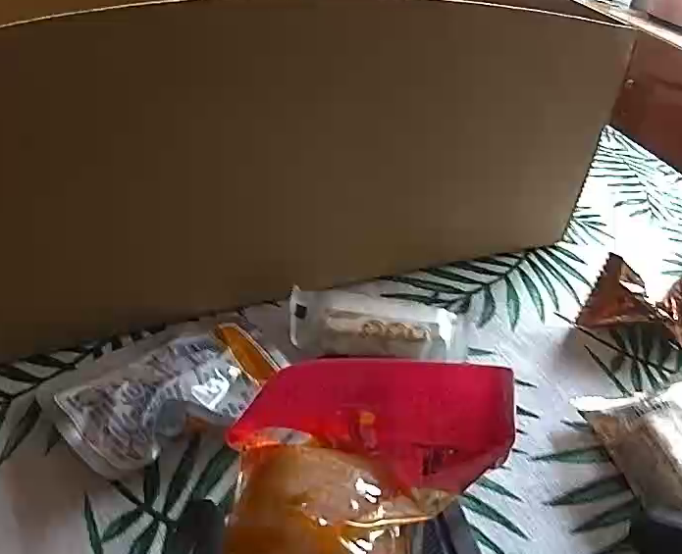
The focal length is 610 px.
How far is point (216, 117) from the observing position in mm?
177

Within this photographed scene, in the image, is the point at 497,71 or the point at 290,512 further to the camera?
the point at 497,71

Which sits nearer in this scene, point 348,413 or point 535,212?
point 348,413

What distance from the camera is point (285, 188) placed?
0.207 meters

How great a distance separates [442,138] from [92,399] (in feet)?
0.508

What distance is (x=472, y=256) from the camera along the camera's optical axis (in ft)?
0.914

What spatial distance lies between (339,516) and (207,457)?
97 mm

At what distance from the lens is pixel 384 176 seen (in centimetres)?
22.3

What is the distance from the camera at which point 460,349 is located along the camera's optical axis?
232mm

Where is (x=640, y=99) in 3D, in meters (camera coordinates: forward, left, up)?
(1.292, -0.716, 0.450)

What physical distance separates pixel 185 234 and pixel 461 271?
0.131 m

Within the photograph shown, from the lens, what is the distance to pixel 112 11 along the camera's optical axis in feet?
0.464

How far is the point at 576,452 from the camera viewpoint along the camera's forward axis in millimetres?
197

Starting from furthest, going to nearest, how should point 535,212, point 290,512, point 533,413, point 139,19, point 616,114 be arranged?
point 616,114 → point 535,212 → point 533,413 → point 139,19 → point 290,512

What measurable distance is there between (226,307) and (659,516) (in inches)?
6.77

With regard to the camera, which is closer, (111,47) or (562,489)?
(111,47)

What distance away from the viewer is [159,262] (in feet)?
0.665

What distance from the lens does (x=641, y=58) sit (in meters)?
1.253

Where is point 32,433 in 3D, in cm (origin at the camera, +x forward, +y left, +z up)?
(17.6, 10.2, -4.9)

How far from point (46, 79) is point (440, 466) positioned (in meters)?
0.138

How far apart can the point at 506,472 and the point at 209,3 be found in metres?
0.171

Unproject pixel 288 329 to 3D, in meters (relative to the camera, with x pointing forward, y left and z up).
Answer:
(0.229, 0.020, -0.020)

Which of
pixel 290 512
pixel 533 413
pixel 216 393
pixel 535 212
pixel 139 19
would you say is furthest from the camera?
pixel 535 212
